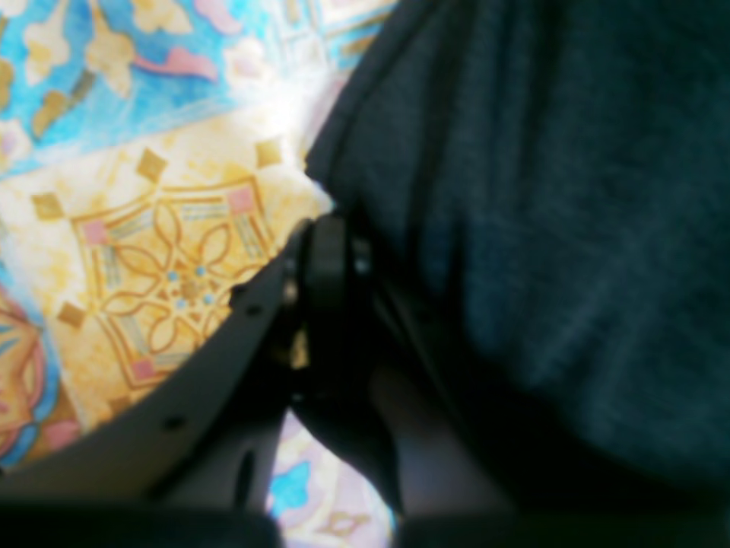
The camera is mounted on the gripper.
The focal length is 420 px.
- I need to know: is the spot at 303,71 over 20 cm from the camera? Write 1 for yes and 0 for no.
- 0
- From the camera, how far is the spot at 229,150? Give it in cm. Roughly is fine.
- 11 cm
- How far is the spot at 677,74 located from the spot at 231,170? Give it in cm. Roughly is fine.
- 11 cm
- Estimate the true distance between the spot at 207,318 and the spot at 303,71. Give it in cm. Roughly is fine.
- 7 cm
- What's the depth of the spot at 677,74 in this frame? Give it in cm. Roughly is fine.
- 10 cm
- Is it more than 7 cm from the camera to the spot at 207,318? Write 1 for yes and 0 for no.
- 1
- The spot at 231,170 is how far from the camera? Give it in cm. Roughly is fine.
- 11 cm
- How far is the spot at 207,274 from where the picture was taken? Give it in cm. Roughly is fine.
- 12 cm
